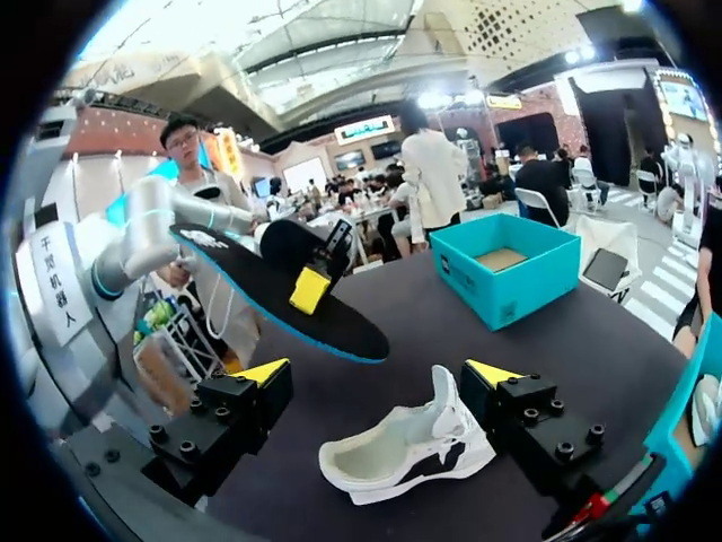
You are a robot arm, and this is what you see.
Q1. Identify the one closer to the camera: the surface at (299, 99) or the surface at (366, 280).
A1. Looks like the surface at (366, 280).

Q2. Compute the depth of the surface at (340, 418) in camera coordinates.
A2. Roughly 0.38 meters.

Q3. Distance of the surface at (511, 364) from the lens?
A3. Depth: 0.37 meters.

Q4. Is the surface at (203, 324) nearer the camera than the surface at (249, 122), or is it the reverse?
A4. That's the surface at (203, 324).

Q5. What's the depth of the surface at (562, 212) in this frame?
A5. About 1.56 meters from the camera.

